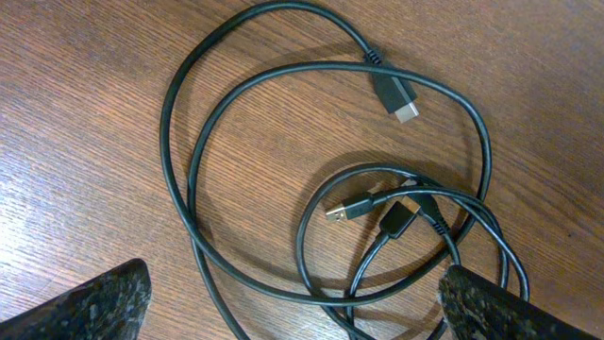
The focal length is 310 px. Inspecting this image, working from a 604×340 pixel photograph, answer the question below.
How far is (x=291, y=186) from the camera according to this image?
201 mm

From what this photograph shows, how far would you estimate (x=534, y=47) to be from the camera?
23.2cm

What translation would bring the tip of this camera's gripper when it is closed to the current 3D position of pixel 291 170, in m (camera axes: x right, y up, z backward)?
(-0.007, 0.034, -0.106)

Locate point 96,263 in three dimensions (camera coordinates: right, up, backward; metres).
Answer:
(-0.124, -0.055, -0.182)

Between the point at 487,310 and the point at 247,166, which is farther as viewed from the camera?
the point at 247,166

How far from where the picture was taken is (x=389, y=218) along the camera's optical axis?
0.665 ft

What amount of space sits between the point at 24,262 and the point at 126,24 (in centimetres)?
15.2

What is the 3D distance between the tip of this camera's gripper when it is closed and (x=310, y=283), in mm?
113

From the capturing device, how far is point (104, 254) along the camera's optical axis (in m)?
0.183

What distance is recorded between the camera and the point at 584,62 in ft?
0.785

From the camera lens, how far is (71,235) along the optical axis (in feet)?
0.588

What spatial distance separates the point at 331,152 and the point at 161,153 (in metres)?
0.106

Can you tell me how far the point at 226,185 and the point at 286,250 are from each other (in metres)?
0.058

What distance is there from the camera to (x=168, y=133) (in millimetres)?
185

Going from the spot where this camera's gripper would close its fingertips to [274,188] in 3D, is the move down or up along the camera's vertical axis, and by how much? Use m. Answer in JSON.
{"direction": "up", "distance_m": 0.022}

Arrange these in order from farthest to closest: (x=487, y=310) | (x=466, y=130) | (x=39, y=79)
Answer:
(x=466, y=130) → (x=39, y=79) → (x=487, y=310)

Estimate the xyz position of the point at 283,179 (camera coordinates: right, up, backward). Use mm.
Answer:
(-13, -6, -200)

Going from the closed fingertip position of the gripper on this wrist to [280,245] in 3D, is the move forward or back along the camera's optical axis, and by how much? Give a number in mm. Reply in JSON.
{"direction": "forward", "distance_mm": 105}

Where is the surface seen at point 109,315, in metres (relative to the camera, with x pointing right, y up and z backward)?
(-0.048, -0.036, -0.074)

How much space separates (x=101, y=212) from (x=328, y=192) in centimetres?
14.0

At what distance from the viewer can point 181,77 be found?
18.5 centimetres

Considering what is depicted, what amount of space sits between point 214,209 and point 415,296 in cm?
15.3

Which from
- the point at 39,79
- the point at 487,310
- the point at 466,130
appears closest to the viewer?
the point at 487,310

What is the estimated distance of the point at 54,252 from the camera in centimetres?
17.8

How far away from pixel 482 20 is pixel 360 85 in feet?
0.357

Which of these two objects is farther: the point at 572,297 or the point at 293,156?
the point at 572,297

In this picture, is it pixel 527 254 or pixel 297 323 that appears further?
pixel 527 254
